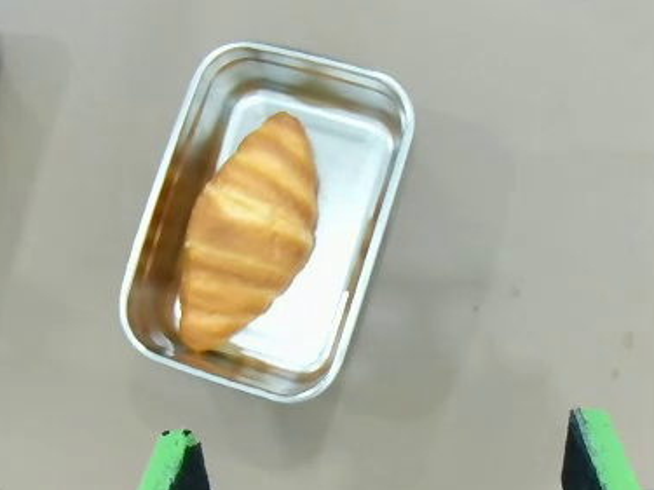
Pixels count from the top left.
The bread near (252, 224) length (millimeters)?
126
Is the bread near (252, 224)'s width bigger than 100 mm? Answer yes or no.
No.
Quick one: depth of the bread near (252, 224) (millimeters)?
336
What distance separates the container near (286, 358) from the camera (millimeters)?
380
